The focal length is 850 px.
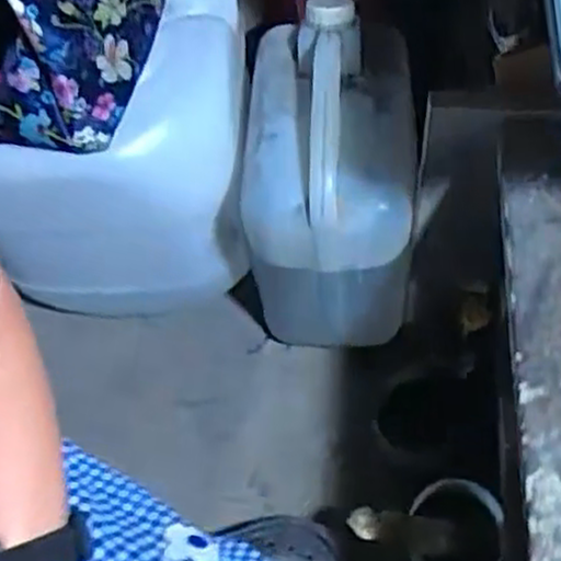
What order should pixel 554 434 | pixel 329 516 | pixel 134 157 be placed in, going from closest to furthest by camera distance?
pixel 554 434, pixel 134 157, pixel 329 516

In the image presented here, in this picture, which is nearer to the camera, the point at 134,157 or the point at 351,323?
the point at 134,157

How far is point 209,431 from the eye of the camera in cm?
90.4

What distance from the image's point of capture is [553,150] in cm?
61.3

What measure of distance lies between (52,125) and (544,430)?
420 millimetres

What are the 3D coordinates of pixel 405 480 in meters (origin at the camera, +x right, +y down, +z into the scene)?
(0.121, 0.192, 0.837)

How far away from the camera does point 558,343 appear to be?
524 mm

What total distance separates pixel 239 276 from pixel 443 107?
38.4cm

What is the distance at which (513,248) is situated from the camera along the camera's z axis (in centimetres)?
55.4

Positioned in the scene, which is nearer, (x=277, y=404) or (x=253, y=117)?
(x=253, y=117)

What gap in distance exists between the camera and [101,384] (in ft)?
3.010

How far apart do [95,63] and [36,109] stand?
58mm

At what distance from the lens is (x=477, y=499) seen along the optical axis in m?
0.783

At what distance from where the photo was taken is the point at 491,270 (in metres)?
0.755

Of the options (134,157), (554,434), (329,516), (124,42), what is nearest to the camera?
(554,434)

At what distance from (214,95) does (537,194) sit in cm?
34.2

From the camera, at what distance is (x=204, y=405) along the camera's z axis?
0.915 m

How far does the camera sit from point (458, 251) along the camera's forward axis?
76.6cm

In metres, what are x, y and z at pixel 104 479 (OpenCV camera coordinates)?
(-0.107, 0.120, 0.534)

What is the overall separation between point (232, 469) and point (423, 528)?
0.678 ft

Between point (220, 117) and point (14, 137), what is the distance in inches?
7.65

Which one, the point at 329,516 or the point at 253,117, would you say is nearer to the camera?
the point at 253,117

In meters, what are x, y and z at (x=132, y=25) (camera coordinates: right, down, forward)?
(-0.122, -0.209, 0.682)
